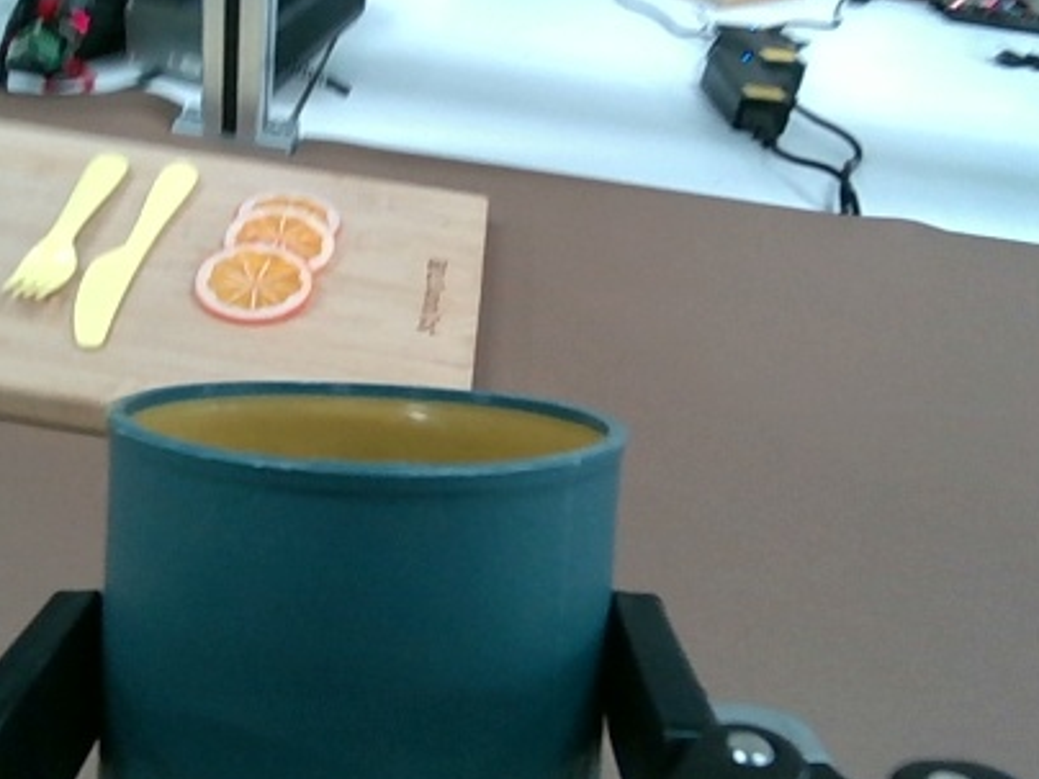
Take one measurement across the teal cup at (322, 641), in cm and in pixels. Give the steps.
Physical size: about 6.6 cm
Edge pixels: (103, 635), (599, 650)
Size in pixels = sqrt((599 - 103)^2 + (650 - 635)^2) = 496 px
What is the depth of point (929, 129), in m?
0.861
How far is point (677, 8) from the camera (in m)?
1.102
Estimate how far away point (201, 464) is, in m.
0.117
